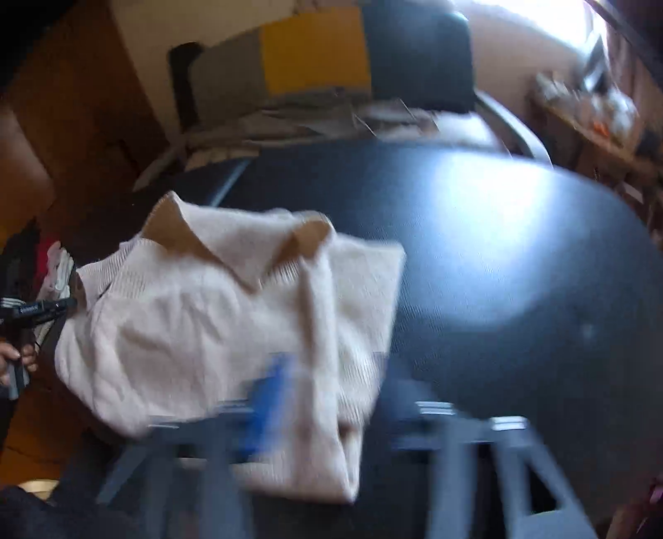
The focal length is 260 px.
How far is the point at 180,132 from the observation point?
0.84 m

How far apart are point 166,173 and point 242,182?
25.74 inches

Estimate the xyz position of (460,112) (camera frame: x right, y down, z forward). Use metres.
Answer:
(0.402, -0.542, 0.571)

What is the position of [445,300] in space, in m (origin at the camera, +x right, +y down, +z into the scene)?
(0.101, 0.010, 0.208)

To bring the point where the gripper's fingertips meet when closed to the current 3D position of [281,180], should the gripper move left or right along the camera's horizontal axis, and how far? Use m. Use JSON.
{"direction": "left", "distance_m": 0.074}

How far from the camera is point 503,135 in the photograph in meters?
0.47

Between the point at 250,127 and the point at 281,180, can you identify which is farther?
the point at 250,127

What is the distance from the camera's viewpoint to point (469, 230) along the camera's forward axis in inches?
9.55

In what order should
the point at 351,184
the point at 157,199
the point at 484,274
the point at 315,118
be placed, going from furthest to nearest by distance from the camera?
the point at 315,118, the point at 157,199, the point at 351,184, the point at 484,274

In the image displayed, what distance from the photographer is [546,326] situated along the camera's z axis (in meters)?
0.17

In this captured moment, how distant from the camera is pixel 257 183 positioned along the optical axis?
363 mm

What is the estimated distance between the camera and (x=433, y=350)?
18.7 centimetres

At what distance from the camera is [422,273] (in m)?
0.23

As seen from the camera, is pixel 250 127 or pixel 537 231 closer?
pixel 537 231

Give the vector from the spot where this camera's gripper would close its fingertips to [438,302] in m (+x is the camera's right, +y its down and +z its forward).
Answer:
(0.094, -0.025, 0.079)

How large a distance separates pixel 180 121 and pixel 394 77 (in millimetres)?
887

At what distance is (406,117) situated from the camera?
55.6 cm

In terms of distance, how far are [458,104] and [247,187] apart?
73.9 centimetres

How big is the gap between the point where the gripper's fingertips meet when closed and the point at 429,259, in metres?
0.15

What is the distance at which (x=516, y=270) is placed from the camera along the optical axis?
0.20m

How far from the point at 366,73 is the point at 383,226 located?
0.71 m

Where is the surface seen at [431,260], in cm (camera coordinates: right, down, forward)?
(9.9, -2.8, 23.2)

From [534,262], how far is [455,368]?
0.489ft

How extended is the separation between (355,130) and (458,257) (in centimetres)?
49.2

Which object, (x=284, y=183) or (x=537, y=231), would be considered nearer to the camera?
(x=537, y=231)

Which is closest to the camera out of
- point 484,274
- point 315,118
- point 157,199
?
point 484,274
